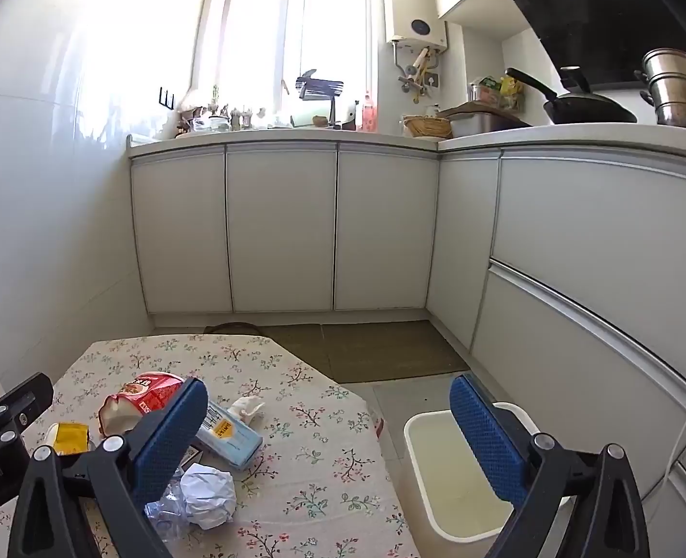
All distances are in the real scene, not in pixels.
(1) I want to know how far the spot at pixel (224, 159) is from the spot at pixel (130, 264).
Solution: Approximately 0.551 m
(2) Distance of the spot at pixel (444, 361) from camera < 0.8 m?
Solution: No
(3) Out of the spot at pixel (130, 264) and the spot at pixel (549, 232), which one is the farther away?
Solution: The spot at pixel (130, 264)
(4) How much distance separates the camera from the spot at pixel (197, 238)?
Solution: Approximately 1.033 m
